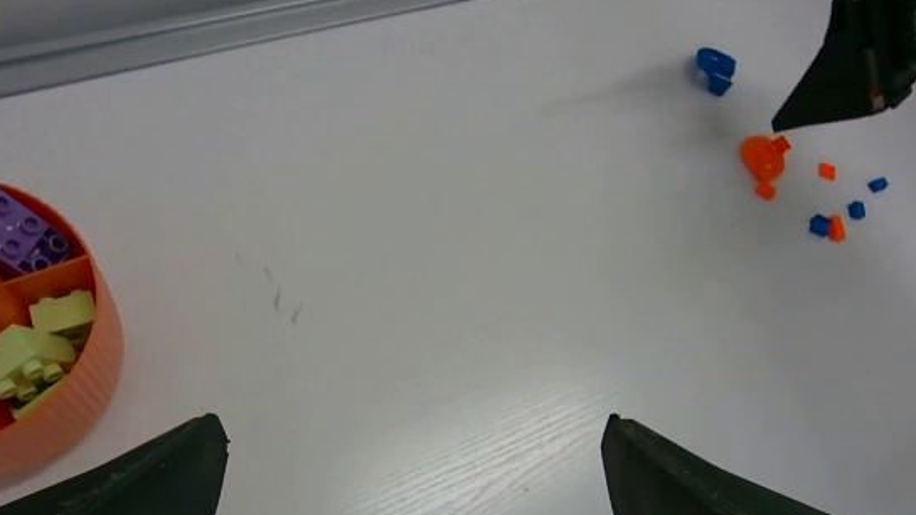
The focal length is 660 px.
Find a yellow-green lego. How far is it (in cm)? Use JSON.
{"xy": [66, 317], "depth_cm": 35.0}
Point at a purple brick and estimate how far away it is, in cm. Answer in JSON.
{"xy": [17, 238], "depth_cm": 34.3}
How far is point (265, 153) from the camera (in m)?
0.500
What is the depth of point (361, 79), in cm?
54.5
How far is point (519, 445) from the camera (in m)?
0.464
